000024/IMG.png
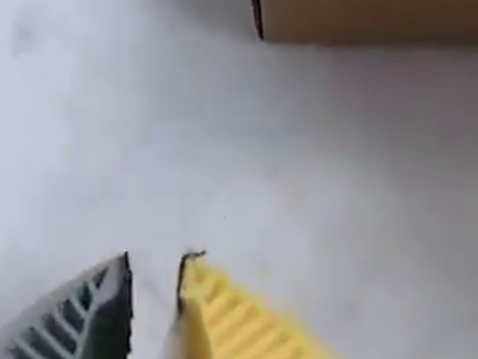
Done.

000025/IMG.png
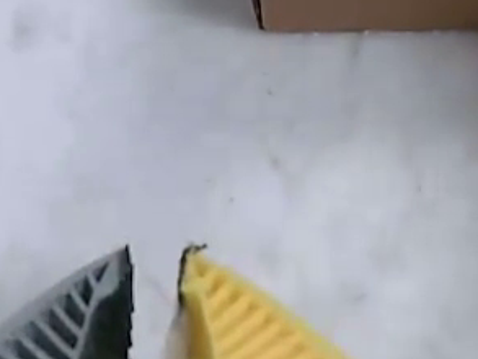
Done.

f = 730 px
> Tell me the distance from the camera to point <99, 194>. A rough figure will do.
19 cm.
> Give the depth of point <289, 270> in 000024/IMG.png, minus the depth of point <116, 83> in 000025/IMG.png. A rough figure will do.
-3 cm.
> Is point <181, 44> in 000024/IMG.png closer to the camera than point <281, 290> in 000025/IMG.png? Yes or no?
No.
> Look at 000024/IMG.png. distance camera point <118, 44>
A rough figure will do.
21 cm.
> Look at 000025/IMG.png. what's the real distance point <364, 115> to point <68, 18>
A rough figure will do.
9 cm.
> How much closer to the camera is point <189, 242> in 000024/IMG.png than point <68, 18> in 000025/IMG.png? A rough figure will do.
4 cm.
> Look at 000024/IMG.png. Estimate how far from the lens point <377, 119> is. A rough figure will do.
19 cm.
